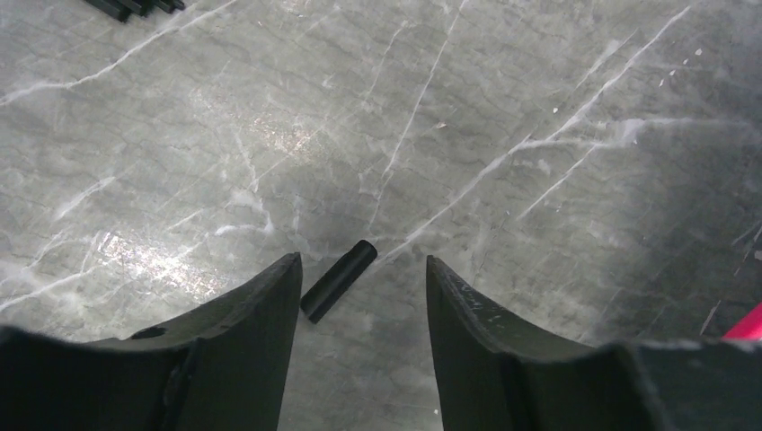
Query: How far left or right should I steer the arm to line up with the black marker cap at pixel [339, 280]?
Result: 1.2 cm to the left, roughly.
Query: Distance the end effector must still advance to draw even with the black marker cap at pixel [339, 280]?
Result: About 0.7 cm along the axis.
